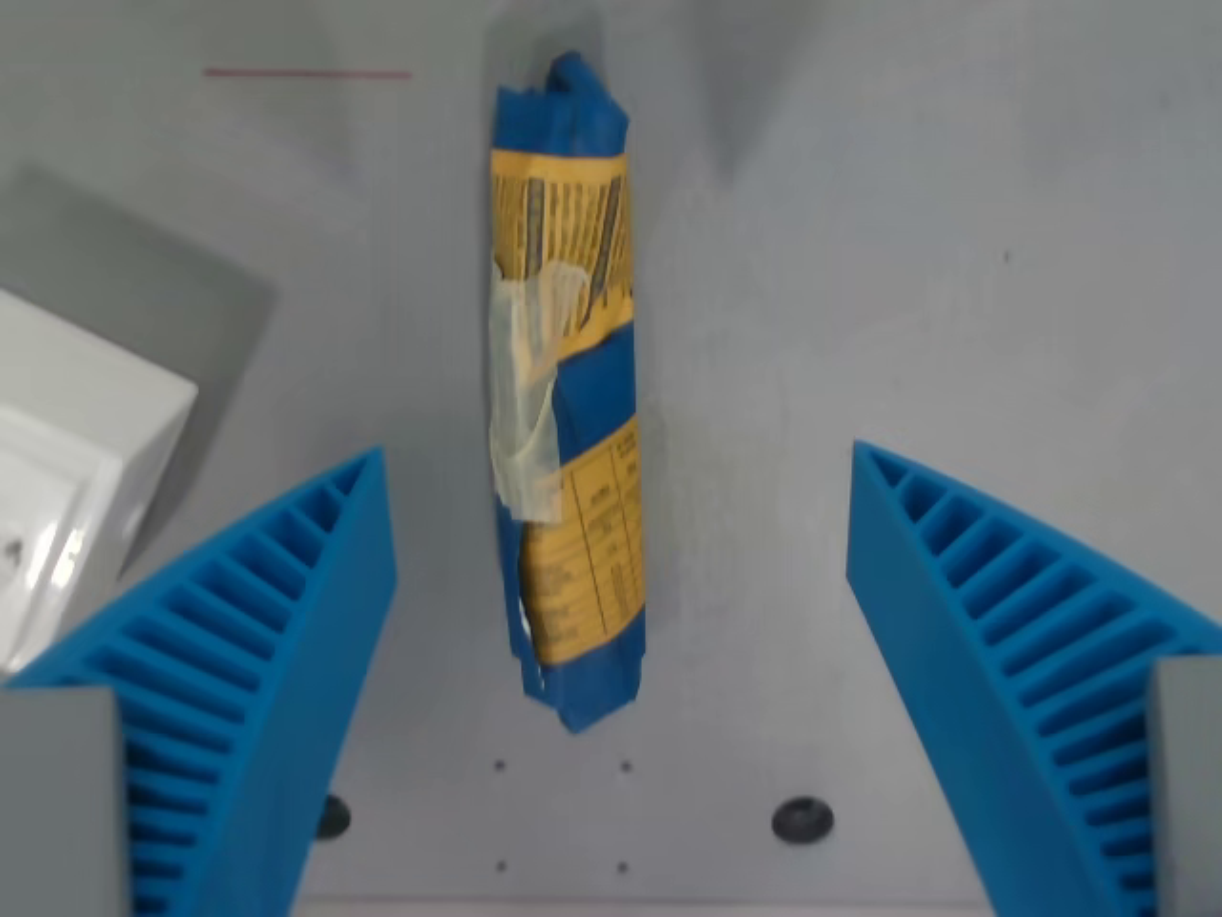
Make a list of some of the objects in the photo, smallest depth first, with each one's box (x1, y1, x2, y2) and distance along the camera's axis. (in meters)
1. white box: [0, 290, 197, 672]; 0.245 m
2. blue and yellow packet: [491, 53, 645, 732]; 0.271 m

